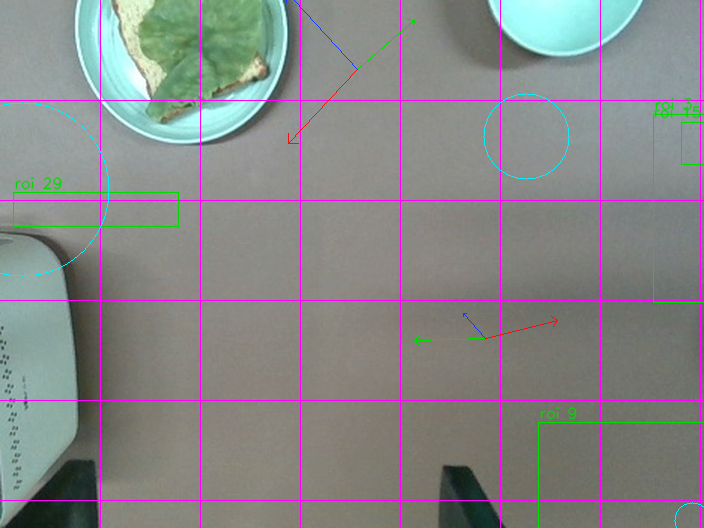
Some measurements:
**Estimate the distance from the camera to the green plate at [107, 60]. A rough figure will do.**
approx. 0.54 meters

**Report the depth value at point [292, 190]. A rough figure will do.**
approx. 0.58 meters

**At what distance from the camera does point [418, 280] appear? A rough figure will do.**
approx. 0.61 meters

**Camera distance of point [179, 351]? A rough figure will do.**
approx. 0.62 meters

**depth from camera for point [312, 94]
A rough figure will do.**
approx. 0.57 meters

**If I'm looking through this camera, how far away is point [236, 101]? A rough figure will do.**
approx. 0.56 meters

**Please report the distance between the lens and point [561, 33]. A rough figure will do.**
approx. 0.55 meters

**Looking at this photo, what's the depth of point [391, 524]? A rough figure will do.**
approx. 0.67 meters

